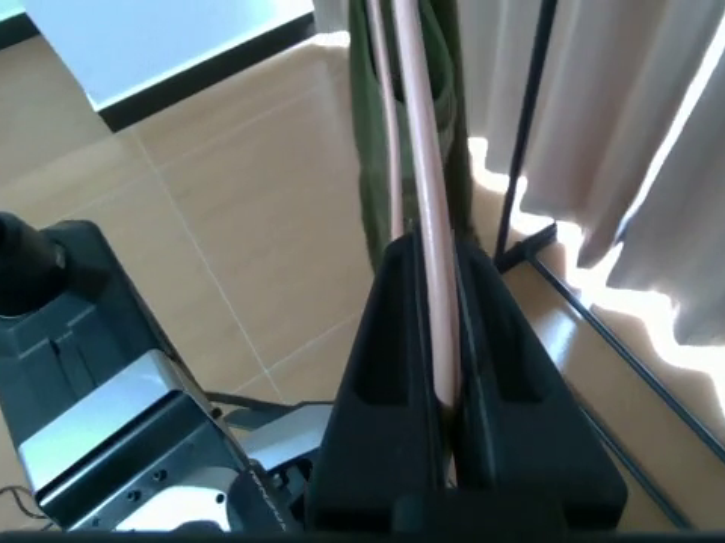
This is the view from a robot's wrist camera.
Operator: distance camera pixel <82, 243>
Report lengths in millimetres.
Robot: 529 millimetres
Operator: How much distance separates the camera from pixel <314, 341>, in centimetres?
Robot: 118.5 centimetres
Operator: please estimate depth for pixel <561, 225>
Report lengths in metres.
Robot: 1.122 metres
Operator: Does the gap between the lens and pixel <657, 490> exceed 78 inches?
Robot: nope
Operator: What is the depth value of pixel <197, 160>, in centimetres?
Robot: 156.2 centimetres
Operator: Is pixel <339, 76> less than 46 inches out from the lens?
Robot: nope
